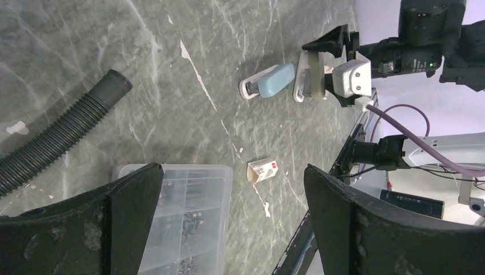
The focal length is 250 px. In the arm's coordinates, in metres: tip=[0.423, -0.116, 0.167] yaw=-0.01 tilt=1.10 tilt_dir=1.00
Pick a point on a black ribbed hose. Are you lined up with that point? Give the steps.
Black ribbed hose: at (29, 160)
Where the gripper would land, going straight down: (130, 151)
Gap right in the picture ≈ -0.083 m
Gap up in the picture ≈ -0.001 m
Picture right, in the arm's axes = (cos(yaw), sin(yaw)) = (cos(-0.01), sin(-0.01)) = (1.000, -0.010)
Picture up, in the arm's axes = (-sin(yaw), cos(yaw)) = (0.010, 1.000)
Move = gap right · picture right + gap up · picture up = -0.083 · (1.000, -0.010) + (-0.001) · (0.010, 1.000) = (-0.083, 0.000) m
Target = tip + move = (0.423, -0.116) + (-0.083, 0.000) = (0.340, -0.116) m
Distance to move = √((-0.083)² + 0.000²) = 0.083 m
Lined up (within 0.02 m)? 0.083 ≥ 0.02, so no
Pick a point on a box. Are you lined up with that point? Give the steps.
Box: at (182, 247)
Where the gripper would land, going straight down: (130, 151)
Gap right in the picture ≈ 0.042 m
Gap up in the picture ≈ -0.106 m
Picture right, in the arm's axes = (cos(yaw), sin(yaw)) = (cos(-0.01), sin(-0.01)) = (1.000, -0.010)
Picture up, in the arm's axes = (-sin(yaw), cos(yaw)) = (0.010, 1.000)
Move = gap right · picture right + gap up · picture up = 0.042 · (1.000, -0.010) + (-0.106) · (0.010, 1.000) = (0.041, -0.106) m
Target = tip + move = (0.423, -0.116) + (0.041, -0.106) = (0.464, -0.222) m
Distance to move = √(0.041² + (-0.106)²) = 0.114 m
Lined up (within 0.02 m)? 0.114 ≥ 0.02, so no
